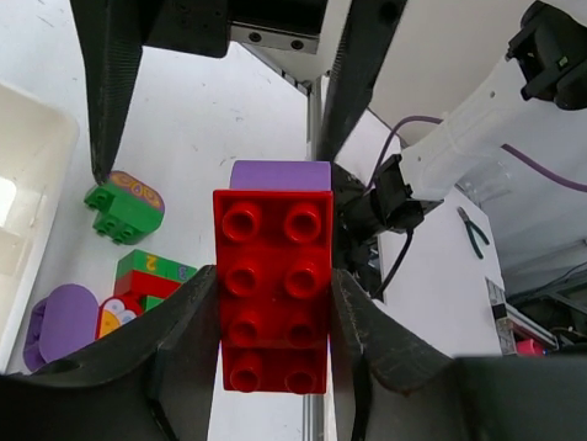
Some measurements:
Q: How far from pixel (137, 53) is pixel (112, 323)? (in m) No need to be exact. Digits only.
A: 0.23
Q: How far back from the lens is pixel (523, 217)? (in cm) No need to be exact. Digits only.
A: 128
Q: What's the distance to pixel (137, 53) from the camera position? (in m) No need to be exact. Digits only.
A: 0.21
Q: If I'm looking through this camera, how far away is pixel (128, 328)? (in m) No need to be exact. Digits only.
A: 0.10
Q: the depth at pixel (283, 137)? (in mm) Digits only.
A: 702
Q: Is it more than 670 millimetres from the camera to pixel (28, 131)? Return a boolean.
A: False
